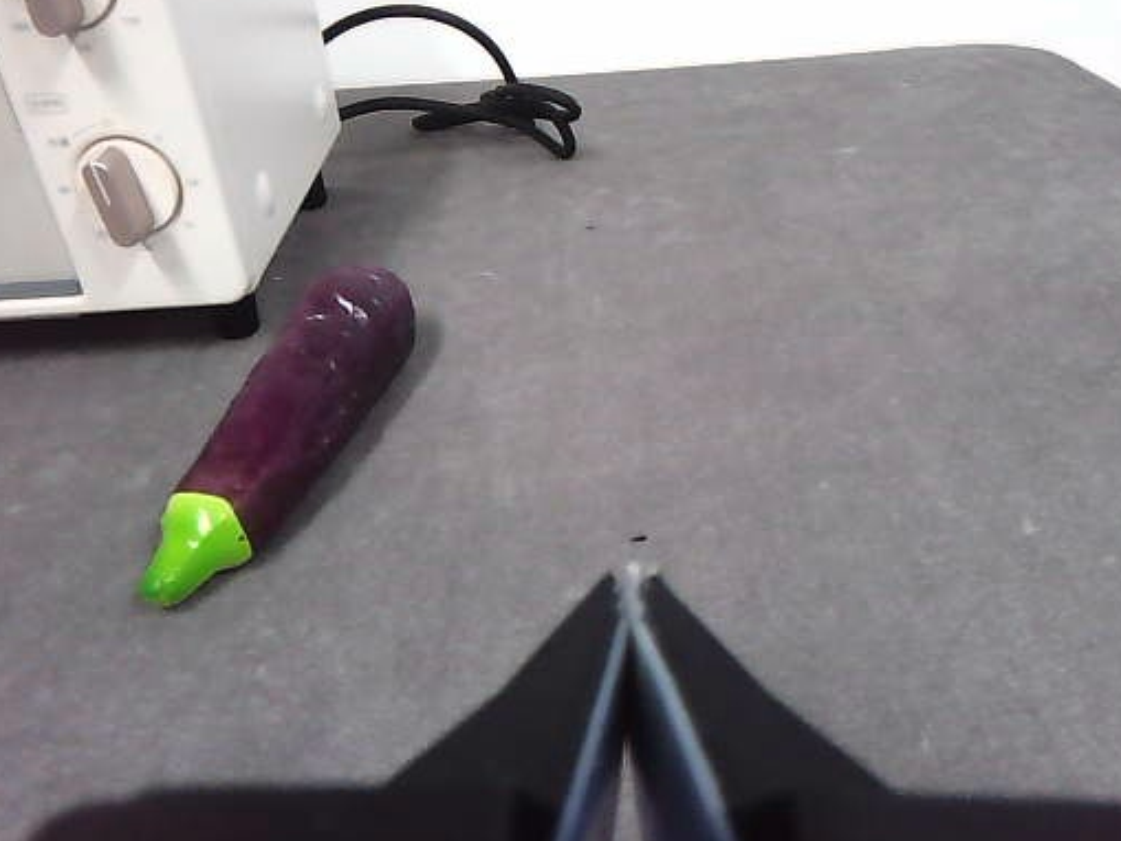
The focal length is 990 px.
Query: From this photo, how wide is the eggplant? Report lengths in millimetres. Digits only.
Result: 35
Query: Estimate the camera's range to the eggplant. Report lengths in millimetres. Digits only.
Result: 335
